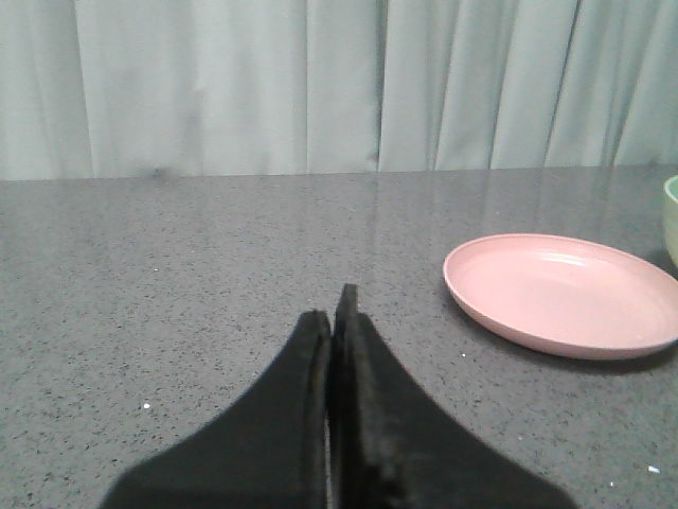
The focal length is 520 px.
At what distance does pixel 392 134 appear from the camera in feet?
2.68

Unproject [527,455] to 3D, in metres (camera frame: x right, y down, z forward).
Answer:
(0.109, 0.130, 0.305)

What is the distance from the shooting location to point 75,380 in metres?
0.36

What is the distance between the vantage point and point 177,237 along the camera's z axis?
593 millimetres

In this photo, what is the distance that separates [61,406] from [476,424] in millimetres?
265

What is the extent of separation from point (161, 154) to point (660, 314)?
66.3 centimetres

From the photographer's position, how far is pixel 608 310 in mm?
444

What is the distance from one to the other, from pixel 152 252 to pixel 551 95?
2.127 feet

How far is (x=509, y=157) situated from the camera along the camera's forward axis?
0.87 meters

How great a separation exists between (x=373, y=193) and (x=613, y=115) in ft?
1.44

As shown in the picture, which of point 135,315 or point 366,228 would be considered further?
point 366,228

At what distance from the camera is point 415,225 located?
2.068 ft

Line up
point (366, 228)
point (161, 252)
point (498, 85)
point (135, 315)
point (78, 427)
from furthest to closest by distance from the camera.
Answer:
1. point (498, 85)
2. point (366, 228)
3. point (161, 252)
4. point (135, 315)
5. point (78, 427)

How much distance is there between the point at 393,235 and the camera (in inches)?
23.57

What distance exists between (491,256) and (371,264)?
120mm

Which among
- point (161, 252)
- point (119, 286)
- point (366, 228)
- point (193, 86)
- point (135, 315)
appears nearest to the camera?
point (135, 315)

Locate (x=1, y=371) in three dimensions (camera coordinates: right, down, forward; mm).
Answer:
(-239, 99, 370)

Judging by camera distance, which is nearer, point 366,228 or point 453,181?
point 366,228

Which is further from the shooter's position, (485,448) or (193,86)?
(193,86)

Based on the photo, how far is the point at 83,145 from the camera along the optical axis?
2.491ft

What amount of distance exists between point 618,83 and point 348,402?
90.3 cm

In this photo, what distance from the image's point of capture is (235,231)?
1.994ft

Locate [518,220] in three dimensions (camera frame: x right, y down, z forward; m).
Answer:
(0.224, -0.014, 0.652)
